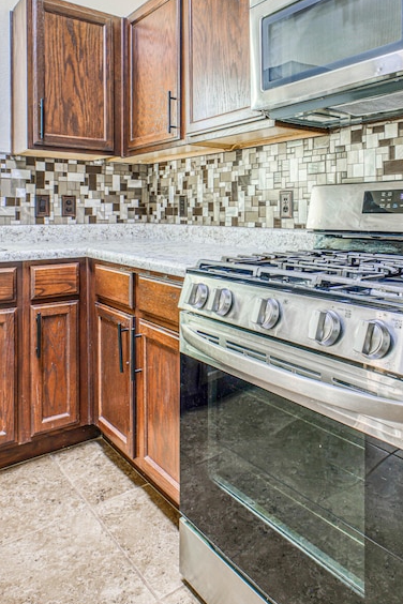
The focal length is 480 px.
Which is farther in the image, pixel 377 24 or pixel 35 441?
pixel 35 441

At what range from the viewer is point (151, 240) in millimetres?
2900

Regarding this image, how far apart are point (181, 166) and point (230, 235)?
2.24ft

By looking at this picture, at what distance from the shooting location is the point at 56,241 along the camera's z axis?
9.08 feet

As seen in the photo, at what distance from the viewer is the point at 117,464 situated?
7.41 feet

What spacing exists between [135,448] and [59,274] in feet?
2.60

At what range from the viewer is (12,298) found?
212 cm

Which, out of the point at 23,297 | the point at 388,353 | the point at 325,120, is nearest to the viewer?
the point at 388,353

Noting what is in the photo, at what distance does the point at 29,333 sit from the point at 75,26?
158 centimetres

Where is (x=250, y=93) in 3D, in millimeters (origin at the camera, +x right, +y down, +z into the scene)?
(182, -785, 1712)

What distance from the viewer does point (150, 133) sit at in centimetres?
240

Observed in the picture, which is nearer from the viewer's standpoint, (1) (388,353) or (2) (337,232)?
(1) (388,353)

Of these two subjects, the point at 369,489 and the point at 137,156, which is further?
the point at 137,156

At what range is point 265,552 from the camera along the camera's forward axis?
4.10 ft

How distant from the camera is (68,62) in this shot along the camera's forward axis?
94.9 inches

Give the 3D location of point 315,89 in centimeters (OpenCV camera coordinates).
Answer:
(35, -65, 137)

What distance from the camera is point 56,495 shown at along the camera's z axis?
2.06m

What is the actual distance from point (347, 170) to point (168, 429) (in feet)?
3.74

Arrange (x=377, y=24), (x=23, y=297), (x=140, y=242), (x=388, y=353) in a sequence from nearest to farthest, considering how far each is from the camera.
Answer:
(x=388, y=353) → (x=377, y=24) → (x=23, y=297) → (x=140, y=242)

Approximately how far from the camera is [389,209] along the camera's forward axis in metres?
1.57

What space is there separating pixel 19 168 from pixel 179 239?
0.96 metres

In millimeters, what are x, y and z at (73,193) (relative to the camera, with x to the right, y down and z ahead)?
(-750, -651, 2853)

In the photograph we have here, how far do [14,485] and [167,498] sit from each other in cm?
65
